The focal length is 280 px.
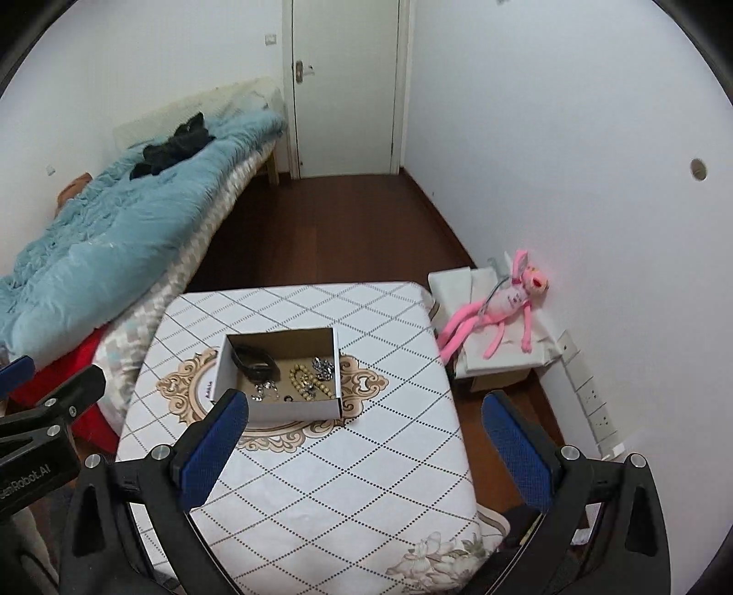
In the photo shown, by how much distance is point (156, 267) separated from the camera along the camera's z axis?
1.812 ft

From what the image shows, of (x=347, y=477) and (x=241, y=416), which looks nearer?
(x=241, y=416)

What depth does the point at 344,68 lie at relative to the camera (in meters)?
1.524

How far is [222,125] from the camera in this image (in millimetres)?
1407

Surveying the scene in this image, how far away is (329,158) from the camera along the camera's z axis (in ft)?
6.883

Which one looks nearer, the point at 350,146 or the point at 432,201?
the point at 432,201

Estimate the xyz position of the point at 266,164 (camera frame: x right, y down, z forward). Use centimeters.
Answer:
(-78.4, -117.2, 195.6)

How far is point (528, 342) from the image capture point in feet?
2.489

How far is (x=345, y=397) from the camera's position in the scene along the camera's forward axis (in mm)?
418

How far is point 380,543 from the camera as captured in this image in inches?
10.49

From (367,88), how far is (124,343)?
2.221 meters

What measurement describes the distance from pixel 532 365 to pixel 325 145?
6.985ft

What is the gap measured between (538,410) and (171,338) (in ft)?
3.573

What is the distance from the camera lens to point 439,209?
1.616 m

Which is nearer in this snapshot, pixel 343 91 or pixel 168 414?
pixel 168 414

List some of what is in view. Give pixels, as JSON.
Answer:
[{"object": "black band", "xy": [254, 359]}, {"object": "dark ring", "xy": [287, 397]}]

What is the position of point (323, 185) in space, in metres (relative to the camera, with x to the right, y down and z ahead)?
(-0.326, -1.003, 2.083)

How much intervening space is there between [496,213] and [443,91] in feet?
2.811
